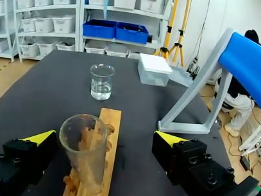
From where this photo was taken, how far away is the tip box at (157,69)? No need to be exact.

44 centimeters

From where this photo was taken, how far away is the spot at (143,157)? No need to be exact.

27 centimeters

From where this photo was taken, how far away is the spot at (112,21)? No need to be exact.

192 centimeters

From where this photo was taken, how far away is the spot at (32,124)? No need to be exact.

26 centimeters

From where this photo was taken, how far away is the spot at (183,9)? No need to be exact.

176 centimeters

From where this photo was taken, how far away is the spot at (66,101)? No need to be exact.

34 centimeters

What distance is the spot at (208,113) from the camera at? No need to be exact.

42 centimeters

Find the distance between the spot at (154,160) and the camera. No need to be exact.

26 centimeters

